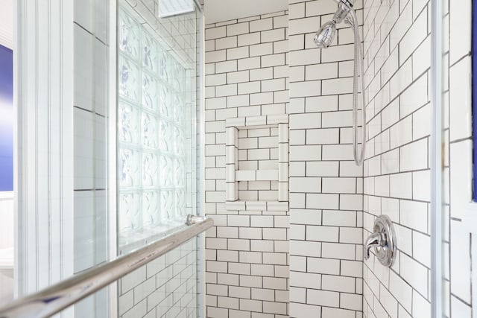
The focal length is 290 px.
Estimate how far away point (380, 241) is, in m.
1.025
